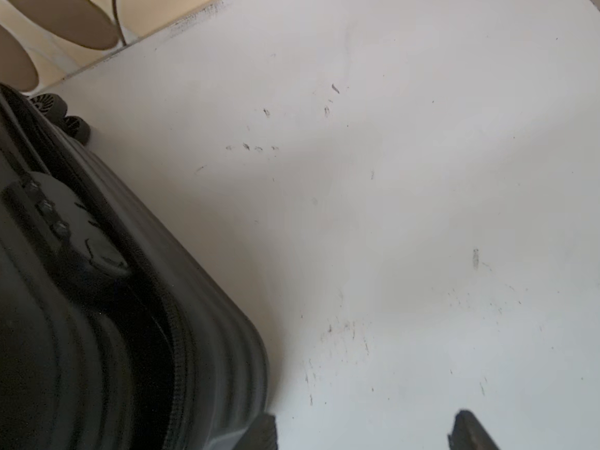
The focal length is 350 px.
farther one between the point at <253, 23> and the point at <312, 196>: point at <253, 23>
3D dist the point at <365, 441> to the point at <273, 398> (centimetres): 7
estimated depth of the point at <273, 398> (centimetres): 25
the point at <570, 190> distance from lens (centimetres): 22
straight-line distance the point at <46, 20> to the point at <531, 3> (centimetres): 52
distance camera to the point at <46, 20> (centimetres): 46
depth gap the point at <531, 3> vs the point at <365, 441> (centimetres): 7
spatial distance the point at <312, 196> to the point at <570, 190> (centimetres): 20
